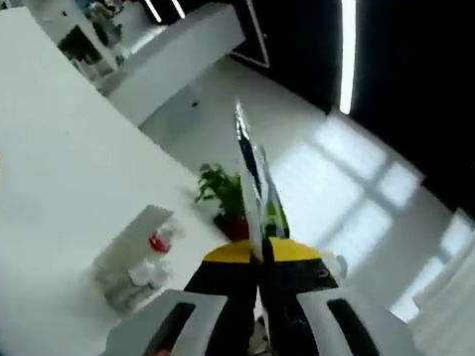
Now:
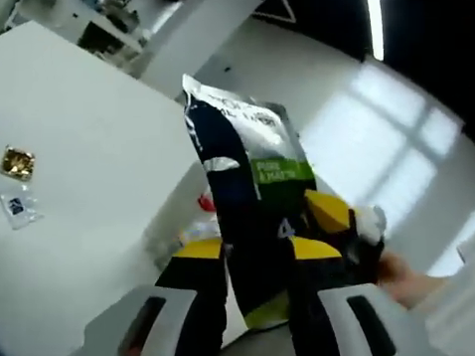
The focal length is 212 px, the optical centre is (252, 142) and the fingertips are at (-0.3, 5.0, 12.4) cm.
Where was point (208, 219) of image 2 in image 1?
[157, 259]
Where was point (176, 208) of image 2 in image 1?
[128, 243]
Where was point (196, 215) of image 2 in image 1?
[146, 253]
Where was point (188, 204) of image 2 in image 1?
[139, 242]
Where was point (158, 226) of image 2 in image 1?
[109, 257]
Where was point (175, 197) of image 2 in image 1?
[128, 232]
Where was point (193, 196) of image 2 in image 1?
[145, 235]
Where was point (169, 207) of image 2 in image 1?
[121, 241]
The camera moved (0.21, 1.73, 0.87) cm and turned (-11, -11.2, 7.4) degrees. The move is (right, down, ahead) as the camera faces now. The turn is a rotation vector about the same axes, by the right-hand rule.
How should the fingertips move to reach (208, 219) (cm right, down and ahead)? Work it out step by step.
Match in image 1: (157, 259)
Lens distortion: too large to triangulate
Estimated depth ≈ 30.9 cm
Right of the camera ≈ -7.0 cm
Down from the camera ≈ 11.9 cm
Offset = (right, down, depth) − fingertips = (-7.0, 11.9, 30.9) − (-0.3, 5.0, 12.4) = (-6.7, 6.9, 18.5) cm
Between the fingers? no
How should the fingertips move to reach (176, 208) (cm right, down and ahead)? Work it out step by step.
Match in image 1: (128, 243)
Lens distortion: too large to triangulate
Estimated depth ≈ 26.5 cm
Right of the camera ≈ -10.4 cm
Down from the camera ≈ 8.9 cm
Offset = (right, down, depth) − fingertips = (-10.4, 8.9, 26.5) − (-0.3, 5.0, 12.4) = (-10.1, 3.9, 14.1) cm
Between the fingers? no
